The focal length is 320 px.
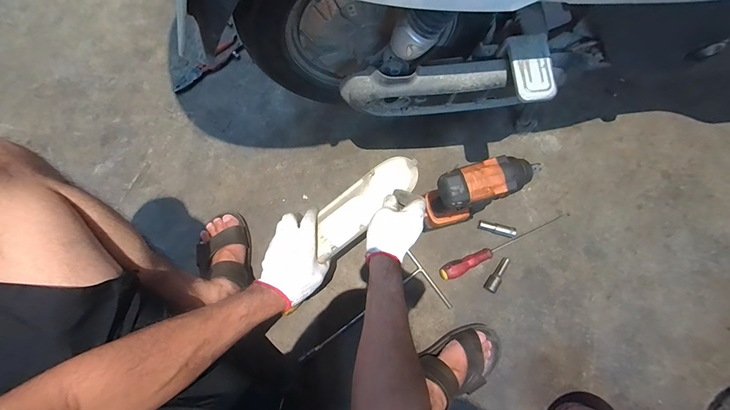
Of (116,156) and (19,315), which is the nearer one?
(19,315)

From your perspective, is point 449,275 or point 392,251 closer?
point 392,251

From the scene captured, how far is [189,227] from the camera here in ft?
2.28

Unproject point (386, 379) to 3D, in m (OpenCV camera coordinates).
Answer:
(0.023, 0.186, 0.340)

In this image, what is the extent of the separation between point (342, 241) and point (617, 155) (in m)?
0.68

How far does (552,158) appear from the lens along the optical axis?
73.0 cm

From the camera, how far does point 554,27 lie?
501 millimetres

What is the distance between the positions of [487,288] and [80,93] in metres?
1.04

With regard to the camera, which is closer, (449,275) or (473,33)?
(473,33)

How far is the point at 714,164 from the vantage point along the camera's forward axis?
742 mm

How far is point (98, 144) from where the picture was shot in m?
0.73

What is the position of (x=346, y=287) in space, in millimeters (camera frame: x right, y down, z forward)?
(-39, 172, 663)

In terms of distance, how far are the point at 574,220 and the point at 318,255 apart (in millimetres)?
569

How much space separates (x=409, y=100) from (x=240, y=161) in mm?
423

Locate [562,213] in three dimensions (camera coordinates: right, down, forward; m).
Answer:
(0.437, 0.019, 0.706)

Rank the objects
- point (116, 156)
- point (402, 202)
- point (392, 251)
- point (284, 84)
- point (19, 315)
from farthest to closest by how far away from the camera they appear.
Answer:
1. point (116, 156)
2. point (284, 84)
3. point (402, 202)
4. point (392, 251)
5. point (19, 315)

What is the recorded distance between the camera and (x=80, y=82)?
773mm

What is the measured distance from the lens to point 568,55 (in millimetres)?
439

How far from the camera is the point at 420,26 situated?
1.186 ft

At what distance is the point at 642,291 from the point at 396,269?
616 millimetres

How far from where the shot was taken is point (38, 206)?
0.31m

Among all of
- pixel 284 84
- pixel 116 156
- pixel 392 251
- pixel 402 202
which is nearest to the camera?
pixel 392 251

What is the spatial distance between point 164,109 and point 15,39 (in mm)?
446
